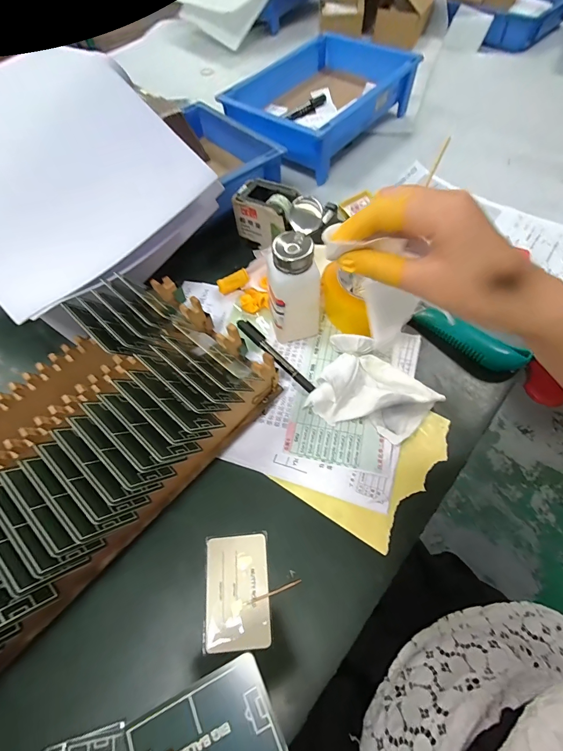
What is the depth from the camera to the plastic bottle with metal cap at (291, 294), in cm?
37.6
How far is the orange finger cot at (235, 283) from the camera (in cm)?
46.2
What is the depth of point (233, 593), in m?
0.298
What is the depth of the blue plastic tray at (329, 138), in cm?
60.7
